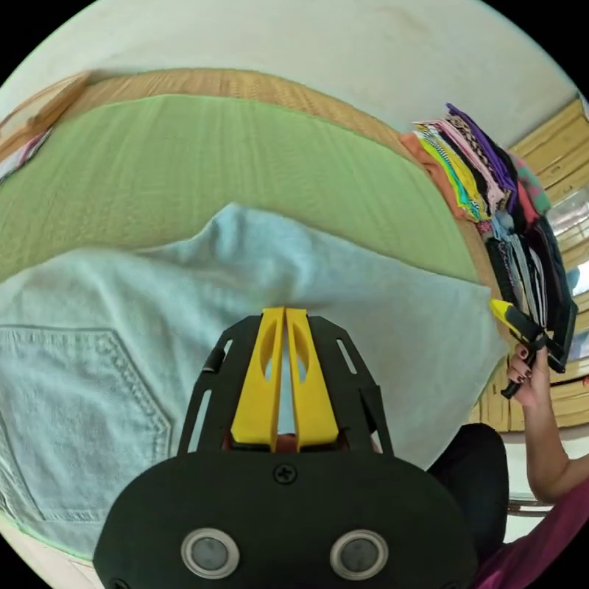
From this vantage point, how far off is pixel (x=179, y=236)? 27.8 cm
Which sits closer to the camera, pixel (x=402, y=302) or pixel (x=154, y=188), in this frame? pixel (x=154, y=188)
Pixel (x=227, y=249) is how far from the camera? 26.2 cm
